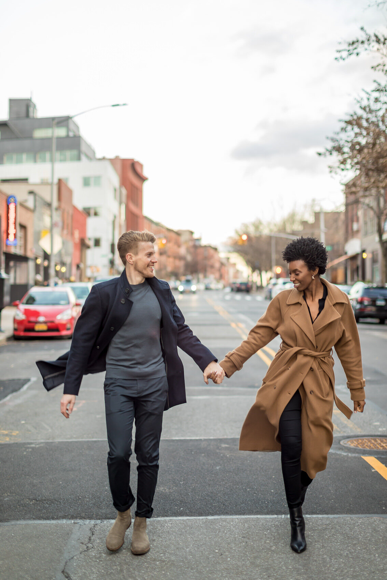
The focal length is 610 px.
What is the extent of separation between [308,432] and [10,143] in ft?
252

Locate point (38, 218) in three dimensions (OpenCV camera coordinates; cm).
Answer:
(-1019, -470, 4028)

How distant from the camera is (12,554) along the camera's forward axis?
3.48 metres

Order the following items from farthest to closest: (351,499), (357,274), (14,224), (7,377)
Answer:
(357,274) → (14,224) → (7,377) → (351,499)

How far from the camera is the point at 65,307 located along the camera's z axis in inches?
675

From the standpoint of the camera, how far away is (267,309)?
401 cm

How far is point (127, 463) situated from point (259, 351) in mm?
10862

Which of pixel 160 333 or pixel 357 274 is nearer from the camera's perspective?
pixel 160 333

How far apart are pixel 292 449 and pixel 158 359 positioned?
97 centimetres

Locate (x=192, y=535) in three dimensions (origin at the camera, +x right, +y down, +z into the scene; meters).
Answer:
(0.00, 1.50, 3.74)

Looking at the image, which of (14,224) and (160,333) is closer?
(160,333)

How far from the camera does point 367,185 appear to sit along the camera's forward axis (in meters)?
19.9

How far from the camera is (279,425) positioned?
3.71 metres

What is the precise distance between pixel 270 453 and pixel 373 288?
19138 millimetres

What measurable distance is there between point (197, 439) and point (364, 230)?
4791 cm

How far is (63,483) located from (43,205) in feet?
129

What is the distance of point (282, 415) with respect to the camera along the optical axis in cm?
370

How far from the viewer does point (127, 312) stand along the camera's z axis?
369 centimetres

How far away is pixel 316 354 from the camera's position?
3707 millimetres

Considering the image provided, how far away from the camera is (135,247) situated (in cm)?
379

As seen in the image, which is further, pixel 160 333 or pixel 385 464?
pixel 385 464

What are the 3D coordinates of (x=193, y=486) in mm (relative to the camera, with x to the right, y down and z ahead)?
(0, 1524, 4742)

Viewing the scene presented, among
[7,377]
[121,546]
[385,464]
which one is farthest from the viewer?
[7,377]
